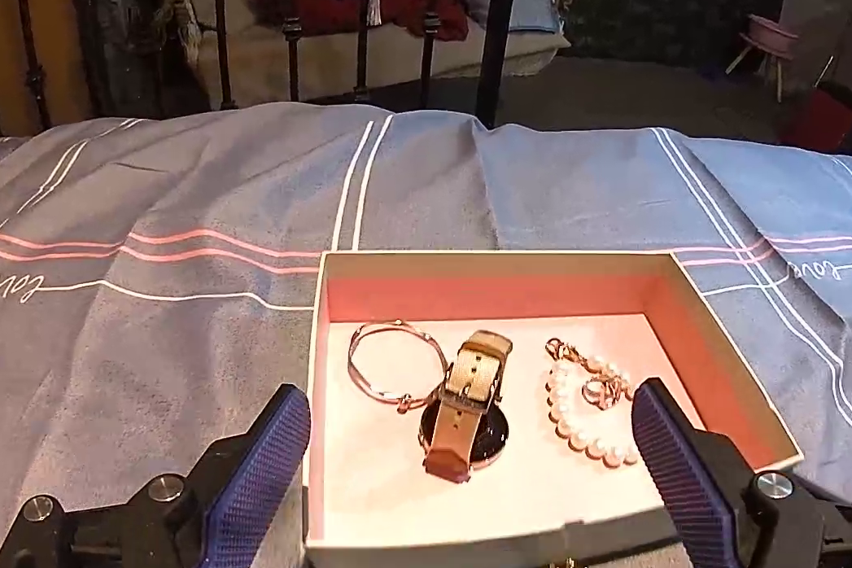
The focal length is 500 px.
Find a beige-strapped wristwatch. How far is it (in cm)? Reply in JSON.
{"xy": [471, 389], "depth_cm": 18.0}
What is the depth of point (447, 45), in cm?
124.0
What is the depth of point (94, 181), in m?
0.316
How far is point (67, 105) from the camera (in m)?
0.587
